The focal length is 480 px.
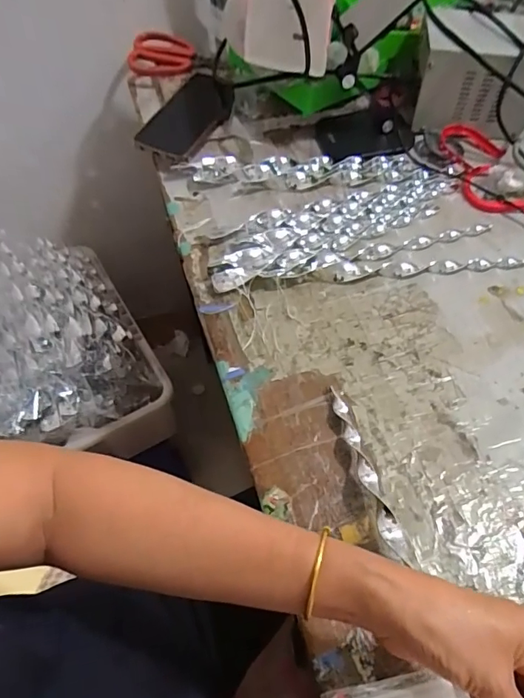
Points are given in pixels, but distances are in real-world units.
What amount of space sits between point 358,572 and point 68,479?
18.0cm

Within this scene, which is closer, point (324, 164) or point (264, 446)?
point (264, 446)

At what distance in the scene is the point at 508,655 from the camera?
22.1 cm

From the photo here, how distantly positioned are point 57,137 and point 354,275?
0.48m

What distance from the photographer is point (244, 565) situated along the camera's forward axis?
271 millimetres

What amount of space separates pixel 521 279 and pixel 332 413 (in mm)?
276

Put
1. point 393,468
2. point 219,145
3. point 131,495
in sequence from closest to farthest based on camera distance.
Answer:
point 131,495 → point 393,468 → point 219,145

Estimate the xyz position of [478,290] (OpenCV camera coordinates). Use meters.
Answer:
(0.241, -0.062, 0.534)

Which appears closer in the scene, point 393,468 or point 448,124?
point 393,468

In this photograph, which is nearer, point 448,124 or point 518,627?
point 518,627

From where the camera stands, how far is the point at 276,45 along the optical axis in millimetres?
585

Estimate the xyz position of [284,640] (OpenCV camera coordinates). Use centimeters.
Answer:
(3.9, 52.4, 79.2)

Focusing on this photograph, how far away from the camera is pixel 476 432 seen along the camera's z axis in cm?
43.9

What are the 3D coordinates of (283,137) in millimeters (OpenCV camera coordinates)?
(33, -265, 689)

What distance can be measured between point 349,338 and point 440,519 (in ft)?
0.68

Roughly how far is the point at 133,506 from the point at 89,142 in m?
0.72

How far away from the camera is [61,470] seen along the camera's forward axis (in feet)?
0.98

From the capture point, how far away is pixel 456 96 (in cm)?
63.1

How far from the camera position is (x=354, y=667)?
330 millimetres

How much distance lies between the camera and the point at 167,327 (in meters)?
1.26

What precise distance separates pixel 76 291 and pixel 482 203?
60.3cm

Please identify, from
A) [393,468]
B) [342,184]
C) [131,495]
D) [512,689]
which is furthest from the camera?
[342,184]

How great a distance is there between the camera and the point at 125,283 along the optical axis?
1.14 meters
